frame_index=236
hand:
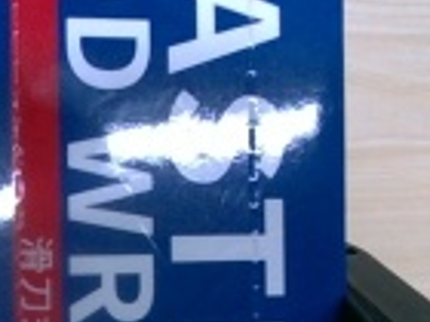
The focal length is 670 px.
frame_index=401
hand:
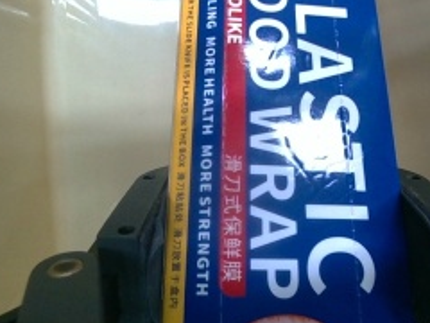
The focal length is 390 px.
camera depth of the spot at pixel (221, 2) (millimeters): 96
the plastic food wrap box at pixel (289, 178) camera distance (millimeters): 84
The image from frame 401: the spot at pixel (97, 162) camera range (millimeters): 225
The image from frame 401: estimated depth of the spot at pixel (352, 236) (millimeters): 81
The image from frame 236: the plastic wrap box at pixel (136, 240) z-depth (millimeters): 81
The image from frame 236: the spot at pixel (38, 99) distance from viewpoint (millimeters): 79
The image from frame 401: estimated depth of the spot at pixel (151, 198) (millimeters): 84
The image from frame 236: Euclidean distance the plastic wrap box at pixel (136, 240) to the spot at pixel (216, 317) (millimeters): 14
